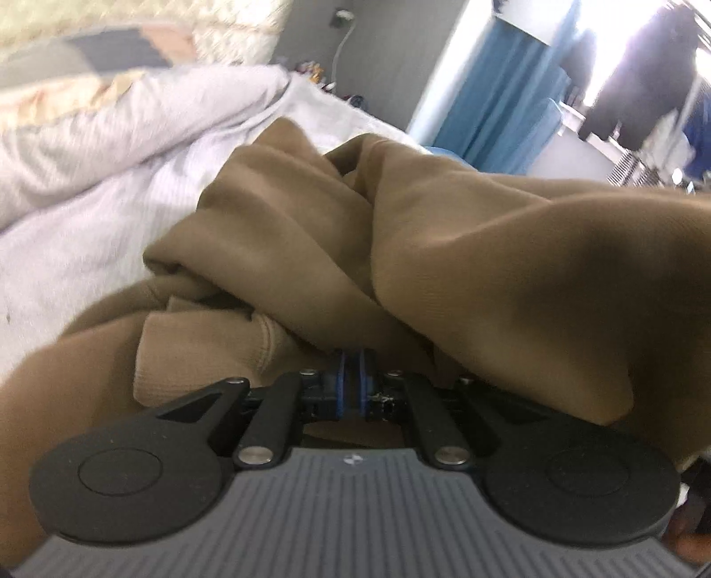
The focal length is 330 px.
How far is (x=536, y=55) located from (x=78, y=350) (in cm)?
238.0

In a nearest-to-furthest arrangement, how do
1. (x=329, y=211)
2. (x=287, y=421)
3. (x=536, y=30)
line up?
(x=287, y=421), (x=329, y=211), (x=536, y=30)

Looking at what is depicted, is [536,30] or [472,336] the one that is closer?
[472,336]

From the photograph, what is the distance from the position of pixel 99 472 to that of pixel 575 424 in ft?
0.35

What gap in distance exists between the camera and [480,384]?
0.313 feet

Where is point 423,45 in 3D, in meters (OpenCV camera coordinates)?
(0.277, -0.966, 1.102)

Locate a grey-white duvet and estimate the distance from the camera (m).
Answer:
(133, 116), 0.270 m

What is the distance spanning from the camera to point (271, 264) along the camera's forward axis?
0.562 feet

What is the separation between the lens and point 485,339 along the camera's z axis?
9.2cm

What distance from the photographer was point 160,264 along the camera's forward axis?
0.18m

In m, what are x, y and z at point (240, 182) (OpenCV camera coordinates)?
(-0.077, -0.067, 0.207)

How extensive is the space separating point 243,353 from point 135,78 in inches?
15.35

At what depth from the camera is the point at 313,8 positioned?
950 millimetres

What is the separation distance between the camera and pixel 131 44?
40.9 cm

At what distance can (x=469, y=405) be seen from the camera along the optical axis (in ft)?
0.28

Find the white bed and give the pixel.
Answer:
[67,249]

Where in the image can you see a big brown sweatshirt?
[489, 249]

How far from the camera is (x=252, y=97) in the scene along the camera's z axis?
0.49 metres

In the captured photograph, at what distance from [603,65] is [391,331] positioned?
2052 mm

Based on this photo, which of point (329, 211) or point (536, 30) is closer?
point (329, 211)
